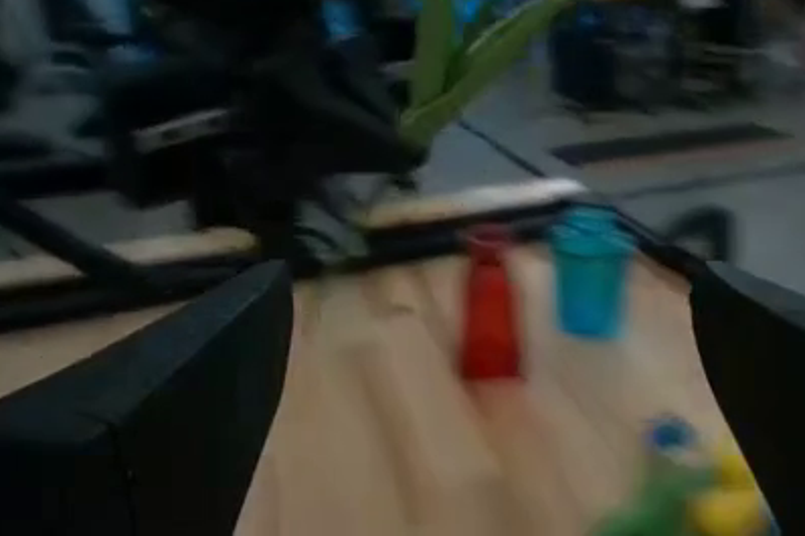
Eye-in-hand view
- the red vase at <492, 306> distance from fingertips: 0.37 m.
